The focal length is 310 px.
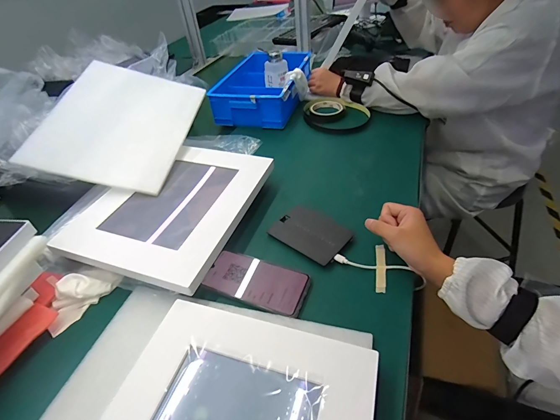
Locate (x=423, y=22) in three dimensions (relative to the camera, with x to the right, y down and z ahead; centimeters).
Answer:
(41.5, -54.4, 90.1)

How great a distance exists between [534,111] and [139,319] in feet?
2.97

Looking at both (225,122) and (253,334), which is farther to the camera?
(225,122)

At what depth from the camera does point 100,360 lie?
361 mm

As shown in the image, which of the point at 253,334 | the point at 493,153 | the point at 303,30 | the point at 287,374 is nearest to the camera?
the point at 287,374

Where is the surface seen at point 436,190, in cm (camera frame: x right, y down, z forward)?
(44.8, -5.5, 89.1)

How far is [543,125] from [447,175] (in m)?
0.23

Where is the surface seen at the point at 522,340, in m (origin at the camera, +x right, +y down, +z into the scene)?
(0.271, 0.145, 0.348)

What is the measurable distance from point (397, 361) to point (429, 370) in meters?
0.47

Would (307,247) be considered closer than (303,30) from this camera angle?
Yes

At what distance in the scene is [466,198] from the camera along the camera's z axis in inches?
34.30

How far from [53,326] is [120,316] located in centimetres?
9.4

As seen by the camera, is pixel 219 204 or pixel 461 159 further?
pixel 461 159

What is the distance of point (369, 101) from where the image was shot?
0.78m

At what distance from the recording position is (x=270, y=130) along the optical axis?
766 mm

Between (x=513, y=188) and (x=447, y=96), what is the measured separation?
0.36 metres

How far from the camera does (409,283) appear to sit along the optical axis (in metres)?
0.43

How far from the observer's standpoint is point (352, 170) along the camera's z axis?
0.63 m

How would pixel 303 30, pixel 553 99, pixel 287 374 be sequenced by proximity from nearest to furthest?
pixel 287 374 < pixel 553 99 < pixel 303 30

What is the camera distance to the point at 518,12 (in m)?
0.64

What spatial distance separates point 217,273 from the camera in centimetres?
45.3

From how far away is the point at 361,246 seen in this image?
18.92 inches

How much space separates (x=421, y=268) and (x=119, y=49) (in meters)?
1.12
